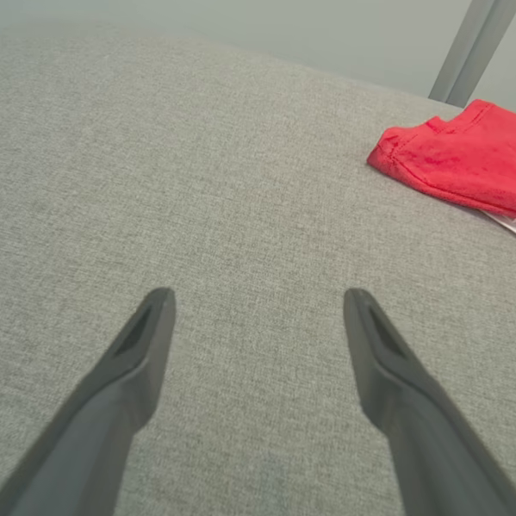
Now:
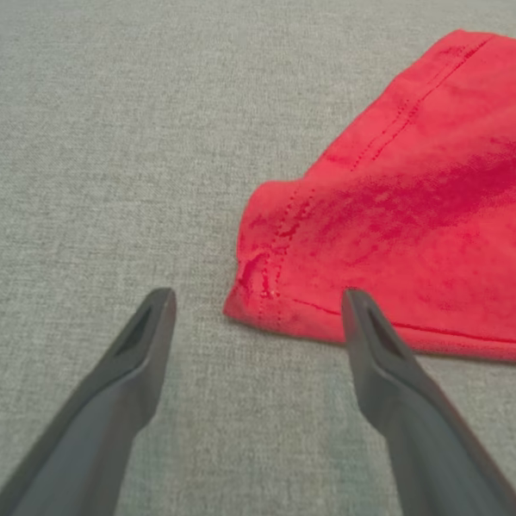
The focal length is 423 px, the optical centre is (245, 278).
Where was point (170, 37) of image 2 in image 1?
[252, 100]
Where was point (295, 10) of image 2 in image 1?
[342, 100]
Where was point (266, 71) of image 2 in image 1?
[317, 136]
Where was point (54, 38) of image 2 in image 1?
[170, 82]
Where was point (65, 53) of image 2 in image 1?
[178, 95]
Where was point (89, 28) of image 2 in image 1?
[195, 81]
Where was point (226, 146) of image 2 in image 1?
[283, 178]
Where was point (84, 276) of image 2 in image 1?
[184, 233]
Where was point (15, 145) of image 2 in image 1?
[143, 146]
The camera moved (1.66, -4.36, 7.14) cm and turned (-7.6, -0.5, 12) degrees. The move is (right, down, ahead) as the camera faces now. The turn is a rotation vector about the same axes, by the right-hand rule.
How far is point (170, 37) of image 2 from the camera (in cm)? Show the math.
Same point in image 1: (252, 100)
Lens distortion: small
Without the rotation = (252, 100) rotated by (7.6, 0.5, -12) degrees = (210, 32)
Parallax in x = 210 - 170 = 40 px
Pixels from centre = 210 - 245 = -35 px
Depth = (focal length * move right - pixels from centre * move ahead) / parallax = (423 * 1.66 - (-35) * 7.14) / 40 = (702.18 - (-249.9)) / 40 = 952.08 / 40 = 23.8 cm
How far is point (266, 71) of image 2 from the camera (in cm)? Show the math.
Same point in image 1: (317, 136)
Lens distortion: small
Without the rotation = (317, 136) rotated by (7.6, 0.5, -12) degrees = (286, 57)
Parallax in x = 286 - 266 = 20 px
Pixels from centre = 286 - 245 = 41 px
Depth = (focal length * move right - pixels from centre * move ahead) / parallax = (423 * 1.66 - 41 * 7.14) / 20 = (702.18 - 292.74) / 20 = 409.44 / 20 = 20.5 cm
